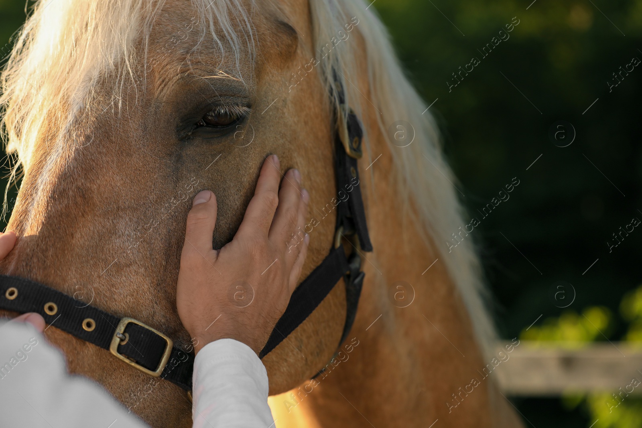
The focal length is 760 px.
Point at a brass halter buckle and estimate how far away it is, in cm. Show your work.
Location: (134, 363)
Edge pixels: (114, 331), (166, 363)
Apparent size = √((166 − 114)² + (363 − 331)²) = 61 px
Actual size ≈ 4.8 cm
Distance from the camera = focal length × actual size ÷ apparent size = 760 × 4.8 ÷ 61 = 59.8 cm
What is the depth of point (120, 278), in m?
0.60
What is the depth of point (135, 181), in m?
0.61
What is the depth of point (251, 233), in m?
0.65
